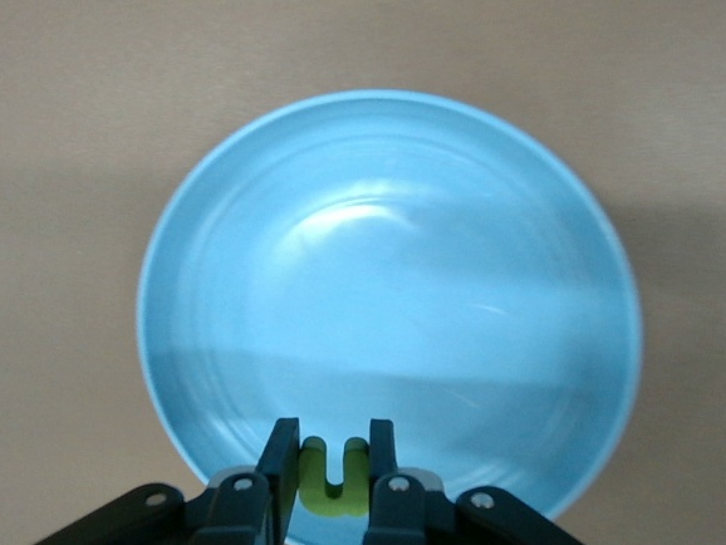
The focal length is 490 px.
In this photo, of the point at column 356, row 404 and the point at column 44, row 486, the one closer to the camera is the point at column 356, row 404.
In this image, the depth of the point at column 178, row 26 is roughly 8.1 inches.
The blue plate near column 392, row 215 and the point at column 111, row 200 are 5.1 inches apart.
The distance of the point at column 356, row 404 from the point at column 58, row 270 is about 6.2 inches.
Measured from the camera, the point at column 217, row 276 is 8.5 inches away.
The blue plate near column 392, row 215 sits 8.0 inches from the camera.
